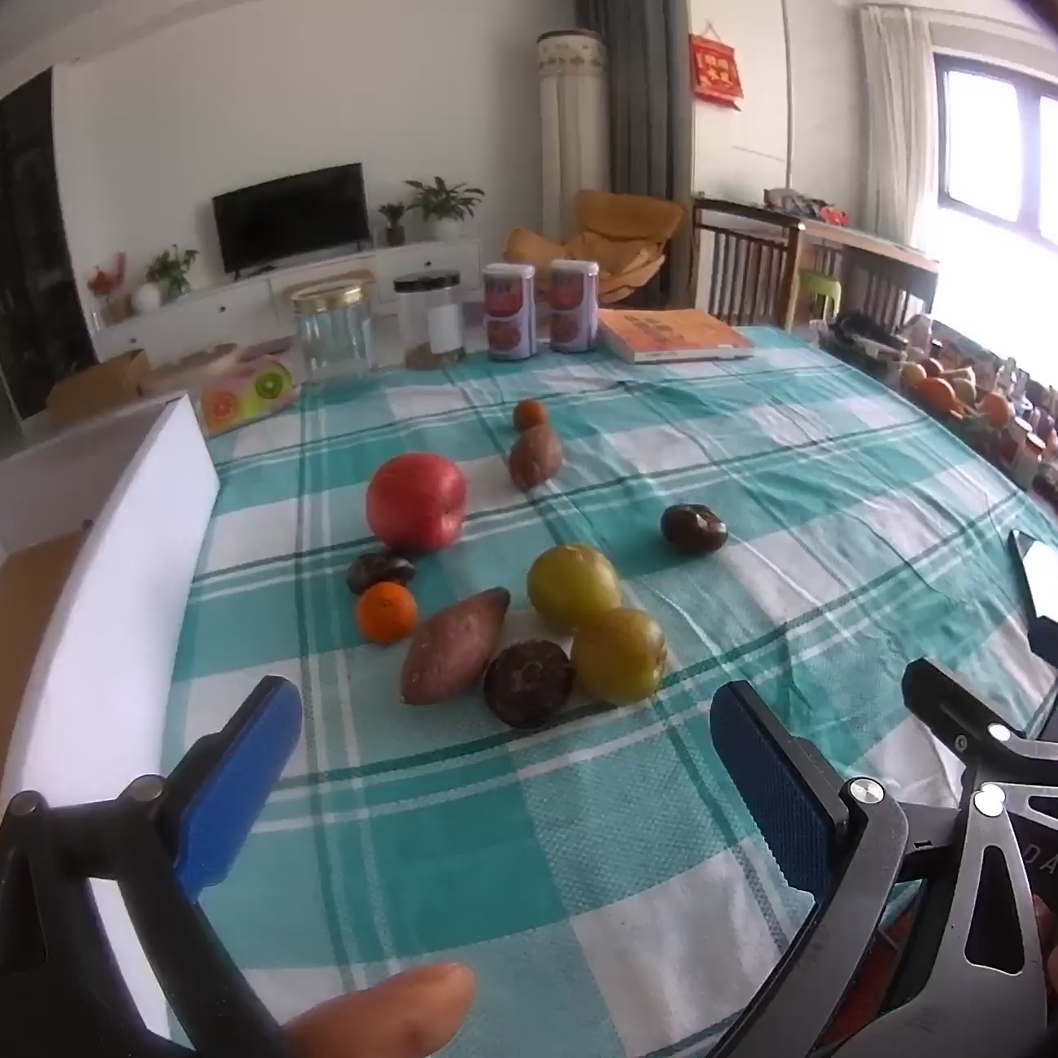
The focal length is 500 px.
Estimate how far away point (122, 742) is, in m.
0.182
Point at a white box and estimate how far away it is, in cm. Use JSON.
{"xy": [127, 522], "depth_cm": 23.8}
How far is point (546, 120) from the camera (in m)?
2.073
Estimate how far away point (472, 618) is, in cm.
25.3
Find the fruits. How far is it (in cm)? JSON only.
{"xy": [574, 587], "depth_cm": 26.2}
